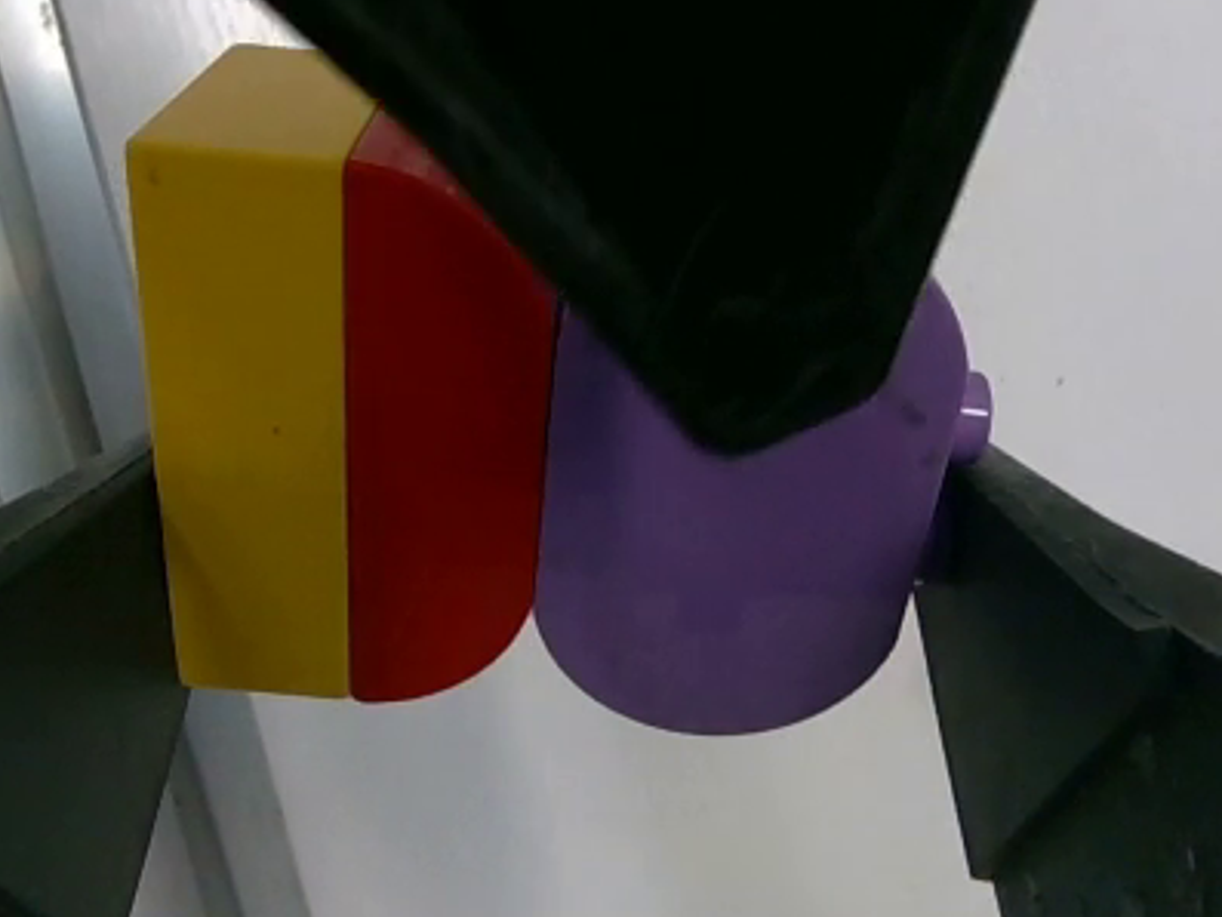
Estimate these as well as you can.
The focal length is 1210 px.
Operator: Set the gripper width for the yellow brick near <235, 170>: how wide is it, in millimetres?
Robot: 18
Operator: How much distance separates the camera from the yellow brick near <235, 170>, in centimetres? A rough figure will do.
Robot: 10
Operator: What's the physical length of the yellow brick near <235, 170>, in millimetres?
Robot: 68
